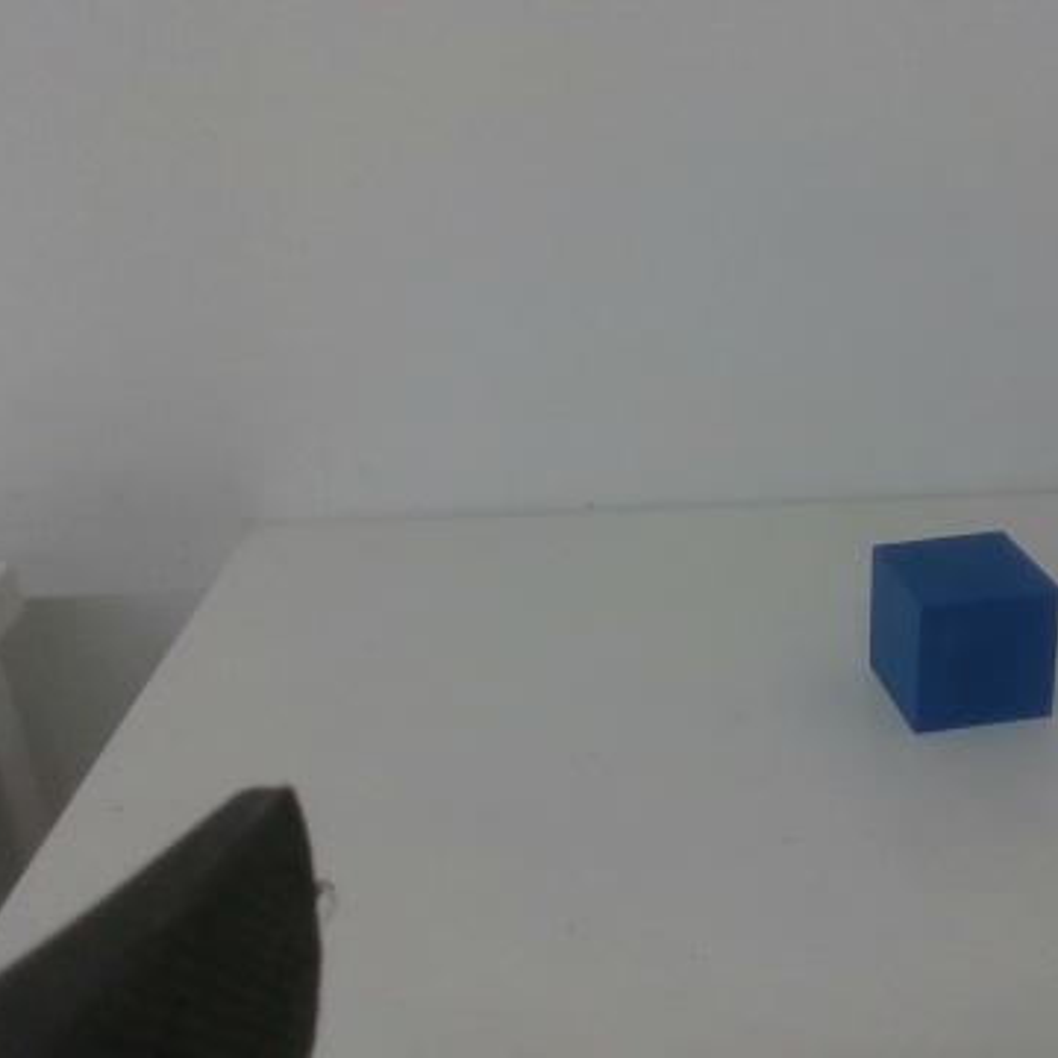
Q: Camera-to-blue cube range?
A: 44.4 cm
Q: How broad is the blue cube?
A: 6.6 cm
